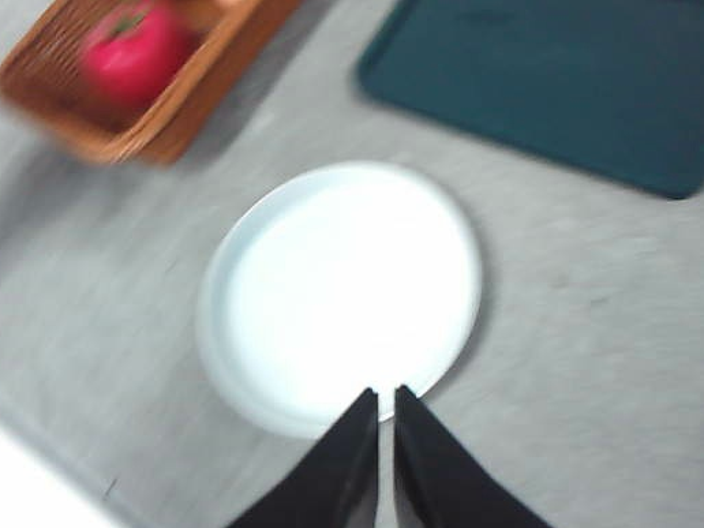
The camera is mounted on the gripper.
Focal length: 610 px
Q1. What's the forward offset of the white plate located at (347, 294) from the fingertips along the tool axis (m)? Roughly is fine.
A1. 0.27 m

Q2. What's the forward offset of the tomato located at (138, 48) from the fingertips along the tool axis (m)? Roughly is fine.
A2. 0.40 m

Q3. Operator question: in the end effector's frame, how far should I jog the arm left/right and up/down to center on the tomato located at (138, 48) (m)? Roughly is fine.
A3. left 0.19 m, up 0.05 m

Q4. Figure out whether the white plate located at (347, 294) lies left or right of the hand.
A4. left

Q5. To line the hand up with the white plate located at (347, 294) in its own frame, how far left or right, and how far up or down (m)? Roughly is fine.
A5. left 0.02 m, down 0.10 m

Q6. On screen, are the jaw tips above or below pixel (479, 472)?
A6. above

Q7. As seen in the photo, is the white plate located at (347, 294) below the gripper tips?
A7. no

